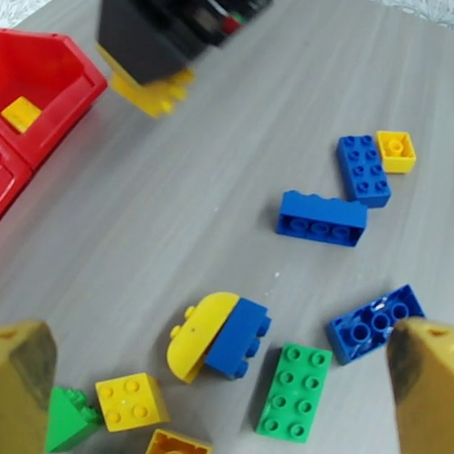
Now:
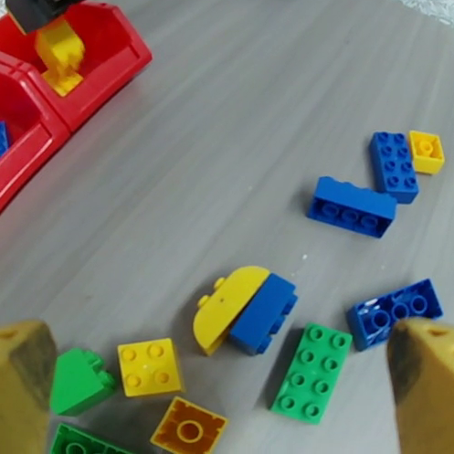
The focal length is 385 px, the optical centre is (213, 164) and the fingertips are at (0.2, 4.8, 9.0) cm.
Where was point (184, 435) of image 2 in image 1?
out of view
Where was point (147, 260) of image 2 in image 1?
[118, 294]
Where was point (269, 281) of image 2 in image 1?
[239, 306]
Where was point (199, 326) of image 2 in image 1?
[173, 358]
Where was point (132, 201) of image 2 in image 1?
[99, 235]
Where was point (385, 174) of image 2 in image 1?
[353, 180]
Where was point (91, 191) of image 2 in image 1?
[58, 228]
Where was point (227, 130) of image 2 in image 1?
[187, 151]
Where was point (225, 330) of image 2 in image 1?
[199, 359]
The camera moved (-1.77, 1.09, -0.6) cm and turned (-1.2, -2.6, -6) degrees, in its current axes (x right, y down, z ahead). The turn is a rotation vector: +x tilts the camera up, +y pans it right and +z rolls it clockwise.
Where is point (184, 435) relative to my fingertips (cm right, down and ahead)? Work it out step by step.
Match in image 1: out of view, so can't triangulate
Estimated depth ≈ 16.7 cm
Right of the camera ≈ -1.6 cm
Down from the camera ≈ 14.8 cm
Offset = (right, down, depth) − fingertips = (-1.6, 14.8, 16.7) − (0.2, 4.8, 9.0) = (-1.8, 10.0, 7.7) cm
Is that point where the fingertips would close? no
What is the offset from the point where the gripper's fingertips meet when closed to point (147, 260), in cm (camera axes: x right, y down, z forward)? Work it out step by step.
Match in image 1: (118, 294)
Lens distortion: too large to triangulate
Estimated depth ≈ 27.2 cm
Right of the camera ≈ -4.8 cm
Down from the camera ≈ 7.0 cm
Offset = (right, down, depth) − fingertips = (-4.8, 7.0, 27.2) − (0.2, 4.8, 9.0) = (-5.0, 2.2, 18.2) cm
Is that point where the fingertips would close? no
